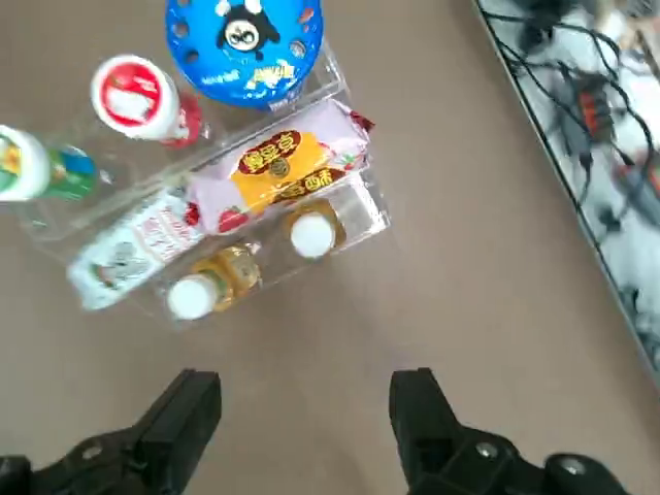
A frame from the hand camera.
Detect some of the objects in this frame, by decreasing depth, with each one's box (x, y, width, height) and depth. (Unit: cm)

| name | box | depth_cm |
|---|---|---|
| clear plastic tray | [132, 167, 258, 164] | 52.2 |
| clear plastic tray | [15, 43, 331, 199] | 51.1 |
| bottle with white cap | [167, 244, 94, 77] | 40.0 |
| bottle with white cap | [286, 199, 60, 61] | 36.5 |
| white snack packet | [67, 189, 137, 121] | 36.2 |
| purple snack package | [188, 99, 185, 136] | 34.4 |
| bottle with white cap | [0, 126, 96, 76] | 30.1 |
| bottle with white cap | [91, 55, 112, 92] | 28.6 |
| blue round container | [166, 0, 158, 109] | 25.3 |

